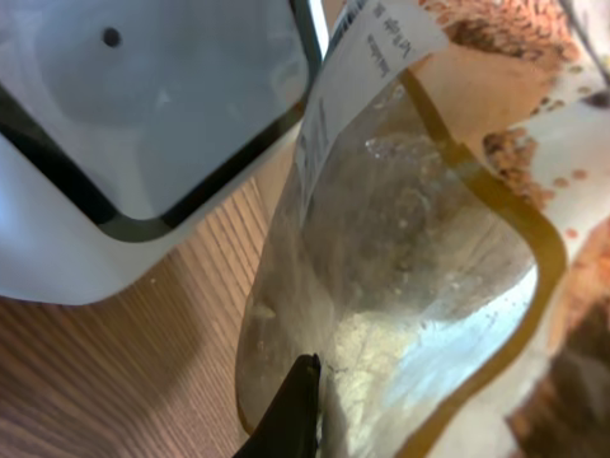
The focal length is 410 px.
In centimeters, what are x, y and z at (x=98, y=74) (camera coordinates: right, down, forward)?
(-4.5, -3.4, 9.1)

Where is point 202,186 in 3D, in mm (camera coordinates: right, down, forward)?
(-30, -12, 122)

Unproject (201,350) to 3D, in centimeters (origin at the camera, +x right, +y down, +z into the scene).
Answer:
(-5.9, 6.9, 23.8)

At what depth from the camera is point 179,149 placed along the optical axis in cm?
11.2

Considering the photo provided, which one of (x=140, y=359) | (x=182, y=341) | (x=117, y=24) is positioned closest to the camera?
(x=117, y=24)

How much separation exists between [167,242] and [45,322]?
0.250ft

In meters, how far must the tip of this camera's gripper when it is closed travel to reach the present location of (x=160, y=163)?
0.068

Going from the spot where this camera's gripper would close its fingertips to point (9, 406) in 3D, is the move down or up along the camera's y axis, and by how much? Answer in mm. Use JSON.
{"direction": "down", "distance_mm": 30}

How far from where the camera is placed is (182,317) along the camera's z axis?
0.221 meters

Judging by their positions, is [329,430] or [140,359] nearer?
[329,430]

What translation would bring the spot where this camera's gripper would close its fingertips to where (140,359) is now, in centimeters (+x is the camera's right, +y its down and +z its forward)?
(-8.3, 2.8, 10.6)

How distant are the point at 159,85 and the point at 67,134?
24mm

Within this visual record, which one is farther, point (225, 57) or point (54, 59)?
point (225, 57)

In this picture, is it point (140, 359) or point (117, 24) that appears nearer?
point (117, 24)

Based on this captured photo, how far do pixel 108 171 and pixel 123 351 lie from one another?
121mm

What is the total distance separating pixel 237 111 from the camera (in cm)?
11.9

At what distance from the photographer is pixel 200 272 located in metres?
0.227

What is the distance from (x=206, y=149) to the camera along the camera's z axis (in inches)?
4.62

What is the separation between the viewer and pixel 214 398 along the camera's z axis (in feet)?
0.835

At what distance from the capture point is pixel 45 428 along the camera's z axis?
166 mm

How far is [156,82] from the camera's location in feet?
0.329

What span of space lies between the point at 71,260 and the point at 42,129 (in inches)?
1.45

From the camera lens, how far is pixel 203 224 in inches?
8.83

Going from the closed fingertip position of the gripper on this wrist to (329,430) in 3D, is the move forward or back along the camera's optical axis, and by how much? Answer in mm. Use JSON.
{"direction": "back", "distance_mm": 29}

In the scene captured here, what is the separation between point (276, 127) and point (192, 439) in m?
0.199

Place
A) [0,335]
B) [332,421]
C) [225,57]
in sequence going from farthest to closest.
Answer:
[0,335] > [225,57] > [332,421]

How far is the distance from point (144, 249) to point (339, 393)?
7.4 centimetres
